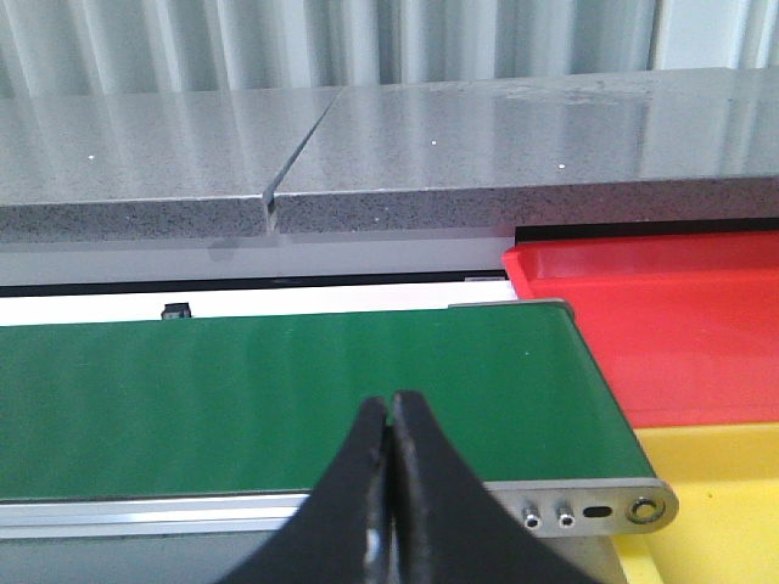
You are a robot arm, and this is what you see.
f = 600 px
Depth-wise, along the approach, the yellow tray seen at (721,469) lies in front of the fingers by 17.8 centimetres.
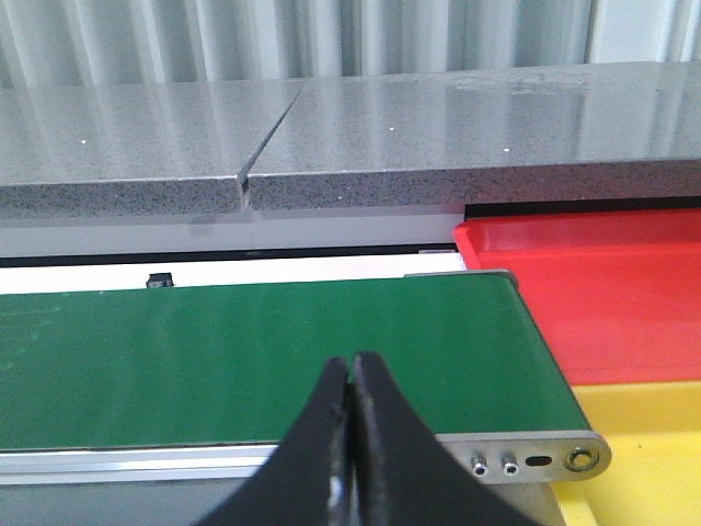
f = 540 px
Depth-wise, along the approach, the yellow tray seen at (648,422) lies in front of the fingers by 17.8 centimetres.
